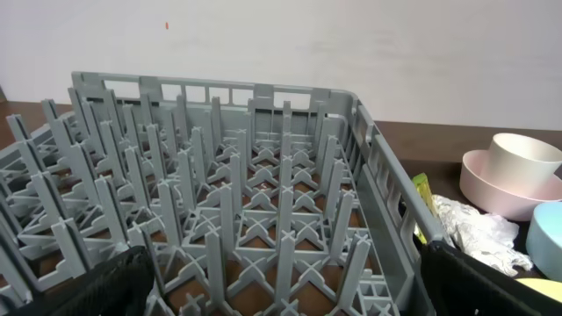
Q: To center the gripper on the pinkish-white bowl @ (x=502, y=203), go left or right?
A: Right
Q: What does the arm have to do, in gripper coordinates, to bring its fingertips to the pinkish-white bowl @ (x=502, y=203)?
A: 273 mm to the right, 131 mm down, 220 mm forward
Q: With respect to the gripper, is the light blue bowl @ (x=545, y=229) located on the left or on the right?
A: Right
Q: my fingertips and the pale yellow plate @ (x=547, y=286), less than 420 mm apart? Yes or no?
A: Yes
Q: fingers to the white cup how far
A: 366 mm
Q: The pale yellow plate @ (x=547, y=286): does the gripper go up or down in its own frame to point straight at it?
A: Down
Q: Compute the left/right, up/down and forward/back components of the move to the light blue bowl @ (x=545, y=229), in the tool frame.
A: 260 mm to the right, 113 mm down, 149 mm forward
